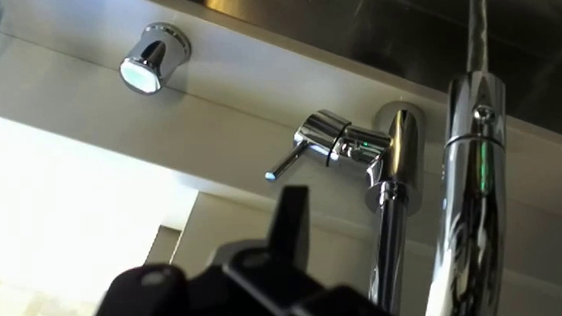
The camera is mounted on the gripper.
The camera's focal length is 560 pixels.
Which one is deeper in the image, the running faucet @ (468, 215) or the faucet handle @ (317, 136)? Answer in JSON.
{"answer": "faucet handle"}
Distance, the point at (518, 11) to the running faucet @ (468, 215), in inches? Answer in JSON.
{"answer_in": 20.1}
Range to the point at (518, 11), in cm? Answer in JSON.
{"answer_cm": 64.4}
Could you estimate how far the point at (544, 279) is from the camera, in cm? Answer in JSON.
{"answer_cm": 57.4}
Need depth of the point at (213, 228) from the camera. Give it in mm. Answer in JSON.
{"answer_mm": 539}
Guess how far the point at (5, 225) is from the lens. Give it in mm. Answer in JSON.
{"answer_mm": 676}
